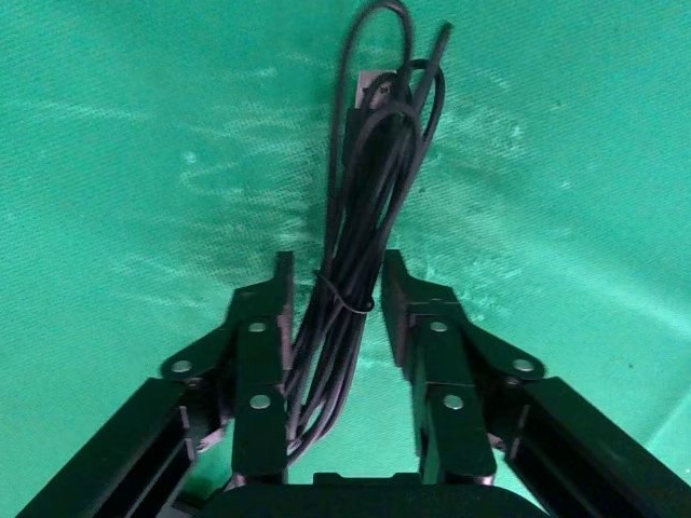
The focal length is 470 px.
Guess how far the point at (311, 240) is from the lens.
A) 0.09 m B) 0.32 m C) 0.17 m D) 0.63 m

C

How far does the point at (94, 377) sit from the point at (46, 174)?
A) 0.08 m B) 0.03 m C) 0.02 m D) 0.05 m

A

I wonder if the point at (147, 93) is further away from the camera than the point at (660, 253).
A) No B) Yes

A

